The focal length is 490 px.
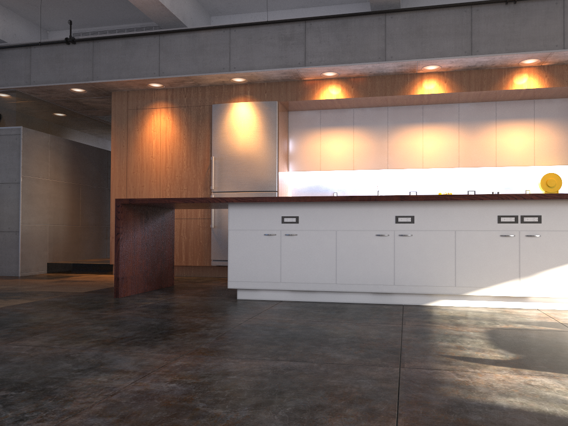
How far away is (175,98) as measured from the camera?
7080 mm

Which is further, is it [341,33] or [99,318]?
[341,33]

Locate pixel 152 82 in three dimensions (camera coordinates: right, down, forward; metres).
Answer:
(-2.11, -1.96, 6.81)

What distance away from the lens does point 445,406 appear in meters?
1.81

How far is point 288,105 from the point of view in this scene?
274 inches

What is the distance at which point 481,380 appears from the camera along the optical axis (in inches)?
83.8

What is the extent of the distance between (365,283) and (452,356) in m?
1.87

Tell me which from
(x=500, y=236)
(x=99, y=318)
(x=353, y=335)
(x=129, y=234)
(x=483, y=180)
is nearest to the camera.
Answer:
(x=353, y=335)

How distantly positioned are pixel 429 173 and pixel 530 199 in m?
3.14

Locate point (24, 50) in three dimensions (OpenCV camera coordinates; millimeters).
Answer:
(-4028, -2480, 7043)

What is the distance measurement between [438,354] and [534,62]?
478cm

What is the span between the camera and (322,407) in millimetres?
1792

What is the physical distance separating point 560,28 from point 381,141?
2.53 meters

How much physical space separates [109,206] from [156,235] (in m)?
4.19

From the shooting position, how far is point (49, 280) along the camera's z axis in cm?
636

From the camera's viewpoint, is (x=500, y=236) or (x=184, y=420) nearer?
(x=184, y=420)

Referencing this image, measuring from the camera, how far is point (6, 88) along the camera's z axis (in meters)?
7.10

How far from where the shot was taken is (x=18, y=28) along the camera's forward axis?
7562 millimetres

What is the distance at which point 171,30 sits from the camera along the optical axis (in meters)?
6.46

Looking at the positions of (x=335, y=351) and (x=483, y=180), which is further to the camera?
(x=483, y=180)

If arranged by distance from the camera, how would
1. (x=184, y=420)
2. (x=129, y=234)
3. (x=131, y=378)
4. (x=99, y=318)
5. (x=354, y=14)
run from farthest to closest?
(x=354, y=14) → (x=129, y=234) → (x=99, y=318) → (x=131, y=378) → (x=184, y=420)

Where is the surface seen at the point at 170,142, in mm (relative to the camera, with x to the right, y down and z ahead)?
(-1947, -1167, 7083)

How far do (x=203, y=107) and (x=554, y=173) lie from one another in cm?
481
